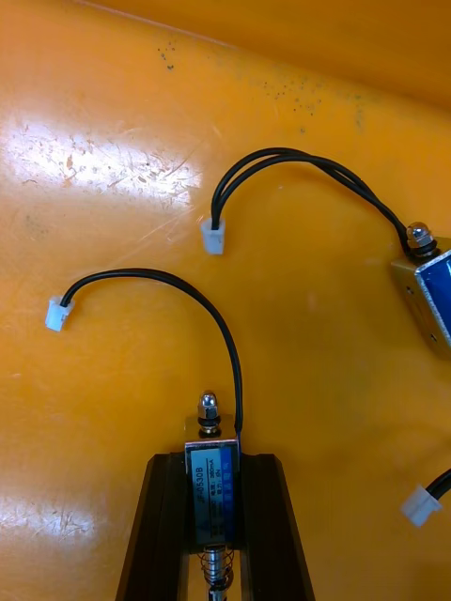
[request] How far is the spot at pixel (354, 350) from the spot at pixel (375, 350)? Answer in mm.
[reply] Around 6 mm.
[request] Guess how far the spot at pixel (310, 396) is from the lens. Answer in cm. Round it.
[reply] Approximately 10 cm.
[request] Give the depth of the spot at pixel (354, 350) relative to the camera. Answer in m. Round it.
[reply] Approximately 0.10 m.
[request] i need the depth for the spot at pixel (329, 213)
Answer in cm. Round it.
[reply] Looks like 10 cm.
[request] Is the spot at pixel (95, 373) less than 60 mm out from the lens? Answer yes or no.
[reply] No.
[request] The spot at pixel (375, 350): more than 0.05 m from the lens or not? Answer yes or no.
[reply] Yes.
